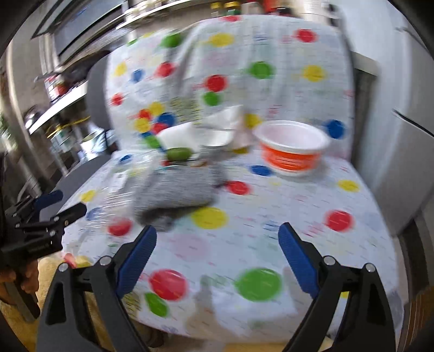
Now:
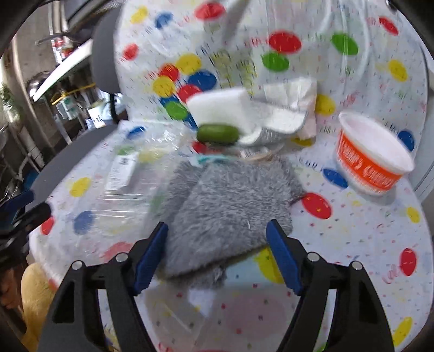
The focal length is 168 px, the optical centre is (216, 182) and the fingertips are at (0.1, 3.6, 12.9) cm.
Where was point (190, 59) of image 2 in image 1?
[158, 105]
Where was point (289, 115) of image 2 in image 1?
[223, 134]
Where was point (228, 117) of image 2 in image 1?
[183, 142]
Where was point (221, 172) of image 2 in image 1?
[172, 173]
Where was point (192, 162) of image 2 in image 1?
[159, 171]
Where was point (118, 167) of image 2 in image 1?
[116, 179]
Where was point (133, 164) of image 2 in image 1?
[126, 177]
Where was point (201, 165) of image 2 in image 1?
[163, 171]
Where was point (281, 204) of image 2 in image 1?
[207, 186]
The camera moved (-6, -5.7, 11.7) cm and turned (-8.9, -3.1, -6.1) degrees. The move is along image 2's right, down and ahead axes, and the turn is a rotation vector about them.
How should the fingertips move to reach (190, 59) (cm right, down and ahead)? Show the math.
Match in image 1: (158, 105)
Lens distortion: too large to triangulate
Depth ~ 21.7 cm
Right of the camera ~ -4.3 cm
Down from the camera ~ -20.1 cm
From the fingertips = (right, down, depth) - fingertips = (-4.3, -20.1, 21.7) - (0.1, 3.6, 12.9) = (-4.4, -23.7, 8.8) cm
Between the fingers? no
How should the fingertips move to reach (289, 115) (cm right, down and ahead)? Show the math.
Match in image 1: (223, 134)
Lens distortion: too large to triangulate
Depth ~ 21.9 cm
Right of the camera ~ 10.8 cm
Down from the camera ~ -10.0 cm
From the fingertips = (right, down, depth) - fingertips = (10.8, -10.0, 21.9) - (0.1, 3.6, 12.9) = (10.7, -13.6, 9.0) cm
Between the fingers? no
